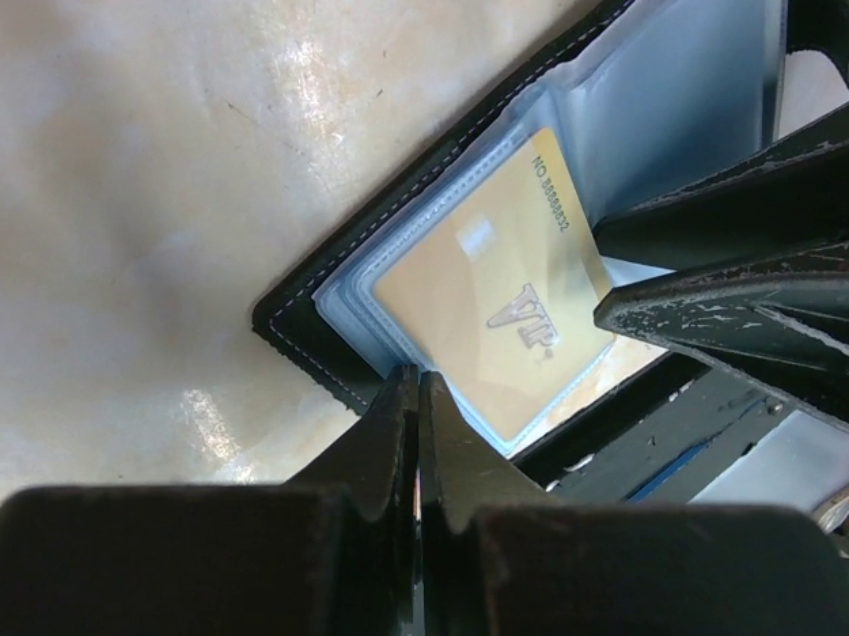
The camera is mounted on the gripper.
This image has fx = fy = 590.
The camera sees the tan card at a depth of 145 mm.
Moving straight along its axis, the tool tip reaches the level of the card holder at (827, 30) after 84 mm.
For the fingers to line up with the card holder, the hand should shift 116 mm to the right.
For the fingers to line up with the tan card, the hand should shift 19 mm to the right.
